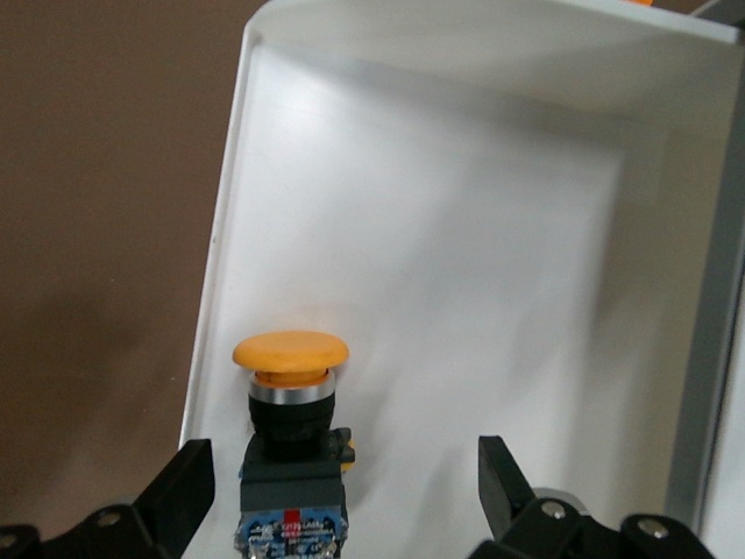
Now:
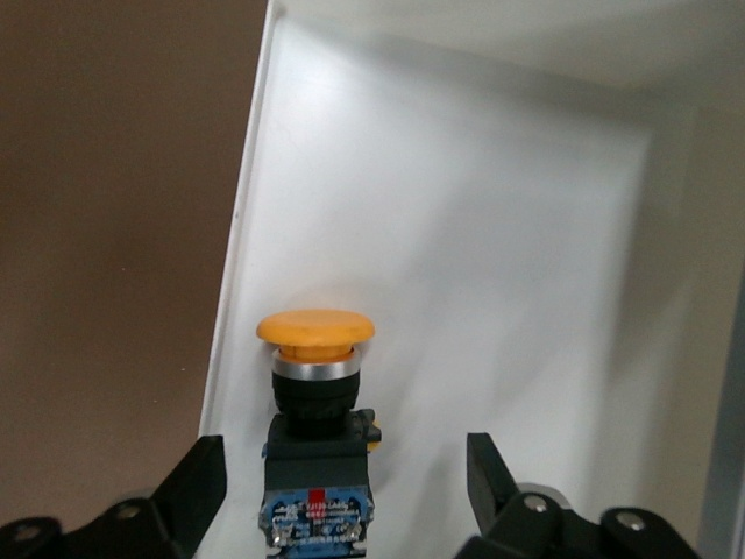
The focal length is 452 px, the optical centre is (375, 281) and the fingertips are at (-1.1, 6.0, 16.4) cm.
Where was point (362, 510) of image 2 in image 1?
[336, 529]
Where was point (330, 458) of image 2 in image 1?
[301, 480]
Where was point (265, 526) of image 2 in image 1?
[241, 547]
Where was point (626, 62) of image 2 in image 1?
[599, 85]
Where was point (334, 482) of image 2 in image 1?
[309, 502]
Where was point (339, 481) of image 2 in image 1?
[314, 501]
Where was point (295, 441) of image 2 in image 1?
[270, 463]
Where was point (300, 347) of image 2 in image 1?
[274, 373]
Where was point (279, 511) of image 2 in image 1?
[255, 532]
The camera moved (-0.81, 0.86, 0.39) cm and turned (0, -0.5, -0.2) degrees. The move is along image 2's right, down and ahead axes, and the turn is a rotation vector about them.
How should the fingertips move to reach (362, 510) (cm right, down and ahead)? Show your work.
Match in image 1: (336, 529)
Lens distortion: small
Without the rotation = (336, 529) rotated by (0, 0.5, 0.2) degrees = (339, 529)
Parallax in x = 339 − 362 = -23 px
Pixels from centre = 339 − 375 = -36 px
Depth = (focal length × move right − pixels from centre × move ahead) / parallax = (452 × (-0.81) − (-36) × 0.39) / (-23) = (-366.12 − (-14.04)) / (-23) = -352.08 / (-23) = 15.3 cm
Right of the camera = (x − centre x) × depth / focal length = (362 − 375) × 15.3 / 452 = -0.4 cm
Down from the camera = (y − centre y) × depth / focal length = (510 − 281) × 15.3 / 452 = 7.8 cm
From the fingertips = (right, down, depth) − fingertips = (-0.4, 7.8, 15.3) − (-1.1, 6.0, 16.4) = (0.7, 1.8, -1.1) cm
Would the fingertips close on that exact spot? maybe
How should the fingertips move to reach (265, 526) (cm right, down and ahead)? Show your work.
Match in image 1: (241, 547)
Lens distortion: small
Without the rotation = (241, 547) rotated by (0, 0.5, 0.2) degrees = (244, 546)
Parallax in x = 244 − 265 = -21 px
Pixels from centre = 244 − 375 = -131 px
Depth = (focal length × move right − pixels from centre × move ahead) / parallax = (452 × (-0.81) − (-131) × 0.39) / (-21) = (-366.12 − (-51.09)) / (-21) = -315.03 / (-21) = 15.0 cm
Right of the camera = (x − centre x) × depth / focal length = (265 − 375) × 15.0 / 452 = -3.7 cm
Down from the camera = (y − centre y) × depth / focal length = (526 − 281) × 15.0 / 452 = 8.1 cm
From the fingertips = (right, down, depth) − fingertips = (-3.7, 8.1, 15.0) − (-1.1, 6.0, 16.4) = (-2.6, 2.1, -1.4) cm
Would the fingertips close on that exact spot? no
